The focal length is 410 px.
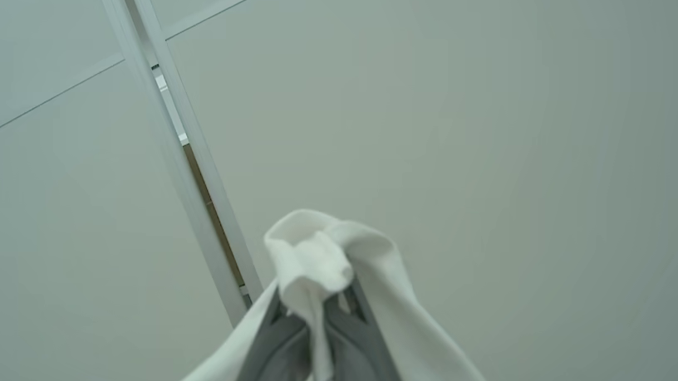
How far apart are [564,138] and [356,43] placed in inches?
15.19

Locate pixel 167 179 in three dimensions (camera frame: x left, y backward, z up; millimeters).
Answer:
(313, -729, 20)

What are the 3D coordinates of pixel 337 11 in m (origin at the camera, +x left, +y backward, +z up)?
(0.004, -0.759, 0.316)

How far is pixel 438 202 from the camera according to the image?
0.728 meters

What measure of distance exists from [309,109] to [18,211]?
595 millimetres

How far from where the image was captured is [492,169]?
2.375ft

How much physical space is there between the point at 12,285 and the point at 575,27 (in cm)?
112.5

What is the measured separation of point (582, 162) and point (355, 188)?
0.375 metres

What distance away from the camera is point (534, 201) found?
0.716 metres

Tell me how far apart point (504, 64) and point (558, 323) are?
1.463 ft

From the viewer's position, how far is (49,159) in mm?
741

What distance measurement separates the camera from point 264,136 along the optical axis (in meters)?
0.754

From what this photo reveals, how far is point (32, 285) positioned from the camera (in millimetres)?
732

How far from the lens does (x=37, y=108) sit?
751mm

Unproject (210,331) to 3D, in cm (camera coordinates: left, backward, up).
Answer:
(23.7, -72.3, -26.1)

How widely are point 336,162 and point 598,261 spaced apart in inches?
18.37

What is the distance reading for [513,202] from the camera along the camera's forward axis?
2.356 feet

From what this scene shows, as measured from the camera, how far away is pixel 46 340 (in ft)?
2.399
